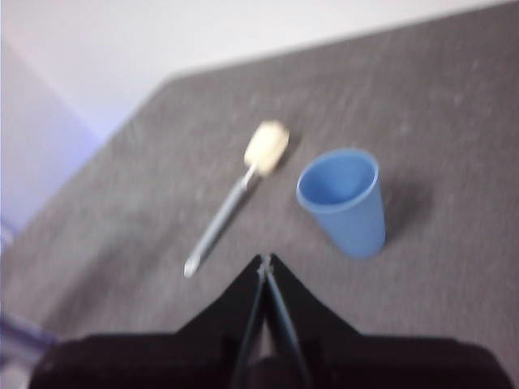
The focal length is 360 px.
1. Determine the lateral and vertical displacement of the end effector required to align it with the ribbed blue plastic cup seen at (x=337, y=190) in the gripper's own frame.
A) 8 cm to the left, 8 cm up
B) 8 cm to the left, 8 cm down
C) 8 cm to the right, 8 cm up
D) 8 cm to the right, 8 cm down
D) 8 cm to the right, 8 cm down
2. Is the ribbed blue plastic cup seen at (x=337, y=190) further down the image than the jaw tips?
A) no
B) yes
A) no
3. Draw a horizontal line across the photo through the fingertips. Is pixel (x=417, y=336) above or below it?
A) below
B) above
A) below
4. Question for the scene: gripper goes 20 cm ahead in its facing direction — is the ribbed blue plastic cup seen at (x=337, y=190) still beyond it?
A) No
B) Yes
B) Yes
